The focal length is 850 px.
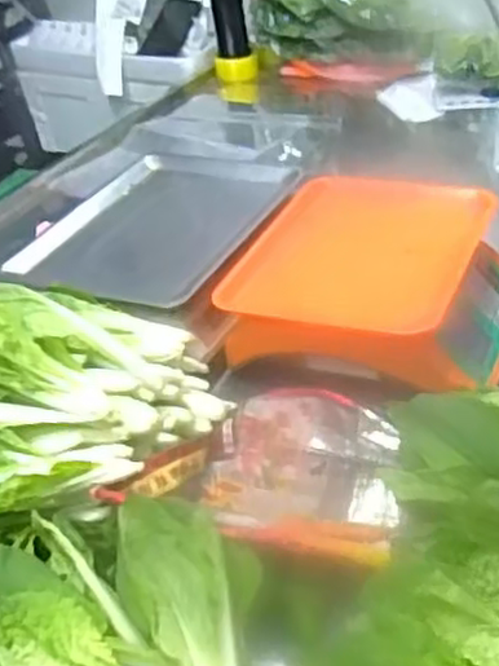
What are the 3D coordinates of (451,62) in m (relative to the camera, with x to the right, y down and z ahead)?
(0.339, -0.444, 1.422)

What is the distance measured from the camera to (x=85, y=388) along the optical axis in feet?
2.479

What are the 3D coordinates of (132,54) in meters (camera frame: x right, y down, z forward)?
(-0.220, -0.538, 1.760)

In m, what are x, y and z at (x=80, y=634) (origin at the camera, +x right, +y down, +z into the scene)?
(-0.116, 0.211, 0.597)

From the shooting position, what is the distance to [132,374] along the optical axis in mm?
794

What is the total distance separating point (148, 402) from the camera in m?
0.805

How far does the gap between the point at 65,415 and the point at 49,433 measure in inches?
0.77

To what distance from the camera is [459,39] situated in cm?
149.9

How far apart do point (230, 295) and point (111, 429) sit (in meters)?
0.197

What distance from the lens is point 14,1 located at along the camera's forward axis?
6.681ft

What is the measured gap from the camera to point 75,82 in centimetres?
182.5

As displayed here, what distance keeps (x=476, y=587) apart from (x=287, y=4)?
125.8cm

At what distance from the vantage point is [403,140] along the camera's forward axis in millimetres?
1622

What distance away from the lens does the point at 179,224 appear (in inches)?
44.18

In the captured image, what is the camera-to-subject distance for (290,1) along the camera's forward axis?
61.75 inches

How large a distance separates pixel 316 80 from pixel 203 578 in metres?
1.247
